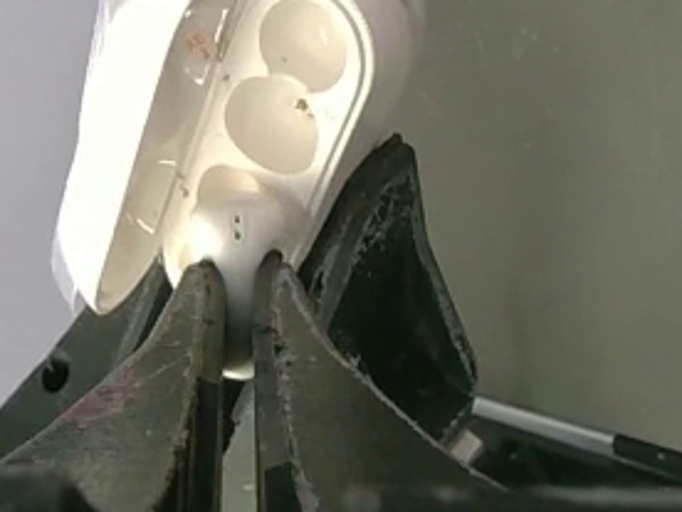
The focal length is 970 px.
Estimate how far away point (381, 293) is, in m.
0.182
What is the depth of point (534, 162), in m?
0.450
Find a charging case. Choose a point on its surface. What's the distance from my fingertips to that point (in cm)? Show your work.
Where the fingertips would meet: at (247, 283), depth ~ 14.9 cm
Charging case: at (240, 95), depth ~ 14.5 cm
Ahead = object depth - fingertip depth = 14.5 - 14.9 = -0.4 cm
Right of the fingertips ~ -0.1 cm
Down from the fingertips ~ -2.9 cm
Total distance = sqrt(ahead**2 + right**2 + down**2) = sqrt((-0.4)**2 + (-0.1)**2 + (-2.9)**2) = 2.9 cm
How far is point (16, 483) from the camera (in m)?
0.035
